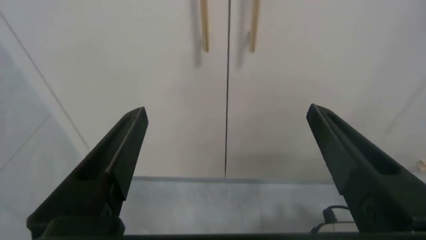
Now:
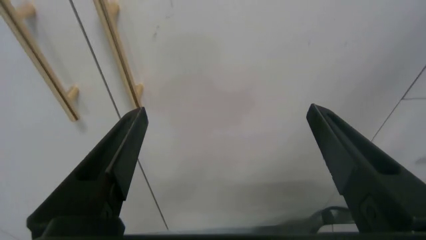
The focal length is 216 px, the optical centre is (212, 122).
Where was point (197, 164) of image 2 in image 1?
[273, 100]
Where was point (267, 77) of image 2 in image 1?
[344, 25]
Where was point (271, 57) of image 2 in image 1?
[351, 10]
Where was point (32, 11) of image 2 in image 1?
out of view
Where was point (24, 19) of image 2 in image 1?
out of view
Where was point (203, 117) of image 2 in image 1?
[292, 56]
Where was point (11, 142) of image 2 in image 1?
[155, 69]
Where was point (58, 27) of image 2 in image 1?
out of view
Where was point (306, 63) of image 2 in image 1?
[373, 15]
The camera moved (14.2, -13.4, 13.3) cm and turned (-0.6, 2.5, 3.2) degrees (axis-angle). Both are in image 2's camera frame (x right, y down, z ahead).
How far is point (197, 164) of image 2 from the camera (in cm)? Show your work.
Match in image 1: (273, 100)
Lens distortion: small
Corrected for the turn = (273, 100) rotated by (0.6, -2.5, -3.2) degrees = (262, 95)
Parallax in y = 95 − 164 = -69 px
Pixels from centre = 95 − 122 = -27 px
Depth = (focal length × move down − pixels from centre × move ahead) ÷ parallax = (216 × (-13.4) − (-27) × 13.3) ÷ (-69) = (-2894.4 − (-359.1)) ÷ (-69) = -2535.3 ÷ (-69) = 36.7 cm
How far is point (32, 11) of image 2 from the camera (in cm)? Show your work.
Match in image 1: out of view, so can't triangulate
Estimated depth ≈ 18.1 cm
